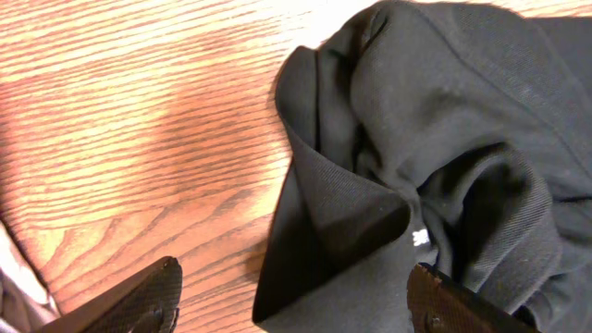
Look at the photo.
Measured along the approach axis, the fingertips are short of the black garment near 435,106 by 3 in.
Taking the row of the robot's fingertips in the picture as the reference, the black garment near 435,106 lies above it.
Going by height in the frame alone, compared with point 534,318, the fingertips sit higher.
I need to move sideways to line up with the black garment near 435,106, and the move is 3 in to the right.
